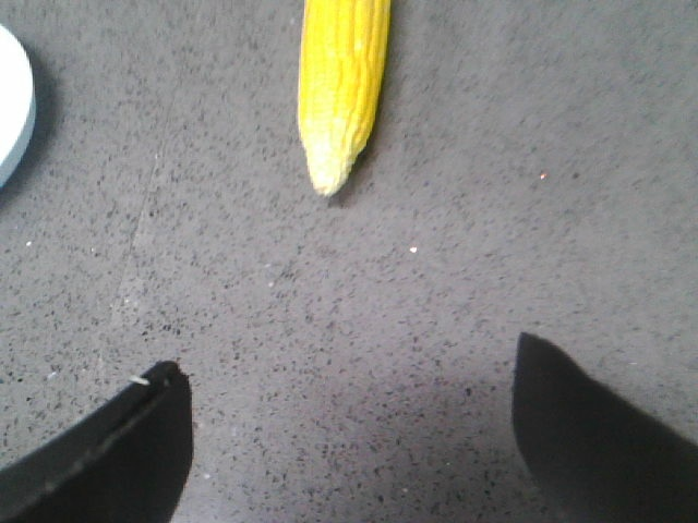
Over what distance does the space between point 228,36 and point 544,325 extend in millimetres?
261

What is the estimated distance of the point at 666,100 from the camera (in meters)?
0.323

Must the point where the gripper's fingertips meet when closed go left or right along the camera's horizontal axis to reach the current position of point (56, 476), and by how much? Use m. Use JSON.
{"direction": "left", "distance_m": 0.042}

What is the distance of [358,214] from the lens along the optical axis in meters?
0.291

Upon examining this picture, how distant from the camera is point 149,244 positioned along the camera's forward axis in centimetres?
28.4

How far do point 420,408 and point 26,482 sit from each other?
0.641 ft

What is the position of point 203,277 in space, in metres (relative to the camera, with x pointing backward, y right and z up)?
(-0.276, -0.073, -0.015)

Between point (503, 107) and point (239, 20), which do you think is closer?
point (503, 107)

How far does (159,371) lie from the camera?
4.20 inches

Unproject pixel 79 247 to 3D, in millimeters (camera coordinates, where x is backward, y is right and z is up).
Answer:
(-283, -140, 1)

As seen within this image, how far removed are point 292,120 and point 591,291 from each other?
0.189 m

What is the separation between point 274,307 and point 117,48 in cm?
20.8

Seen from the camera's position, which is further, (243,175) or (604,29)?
(604,29)

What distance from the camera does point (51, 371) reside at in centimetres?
25.5

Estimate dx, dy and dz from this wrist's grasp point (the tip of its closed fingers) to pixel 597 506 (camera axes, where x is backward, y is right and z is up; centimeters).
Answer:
(3.2, 3.6, -0.8)

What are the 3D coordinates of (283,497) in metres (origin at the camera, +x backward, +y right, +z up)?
(-0.231, -0.027, -0.106)

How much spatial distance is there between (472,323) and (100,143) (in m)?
0.231

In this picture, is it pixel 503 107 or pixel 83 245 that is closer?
pixel 83 245

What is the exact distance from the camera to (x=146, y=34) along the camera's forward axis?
352 mm

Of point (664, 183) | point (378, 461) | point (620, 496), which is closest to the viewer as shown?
point (620, 496)

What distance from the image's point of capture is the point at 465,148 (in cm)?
30.9

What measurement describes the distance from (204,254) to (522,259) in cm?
16.5

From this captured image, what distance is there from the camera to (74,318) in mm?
267

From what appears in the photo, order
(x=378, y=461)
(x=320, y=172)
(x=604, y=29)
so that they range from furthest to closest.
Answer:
(x=604, y=29) → (x=320, y=172) → (x=378, y=461)

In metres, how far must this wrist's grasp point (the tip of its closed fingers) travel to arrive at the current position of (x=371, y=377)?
0.139

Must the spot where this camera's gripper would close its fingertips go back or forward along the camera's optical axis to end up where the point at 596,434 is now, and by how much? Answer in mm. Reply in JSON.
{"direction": "back", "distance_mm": 33}

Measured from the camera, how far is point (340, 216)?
291 millimetres
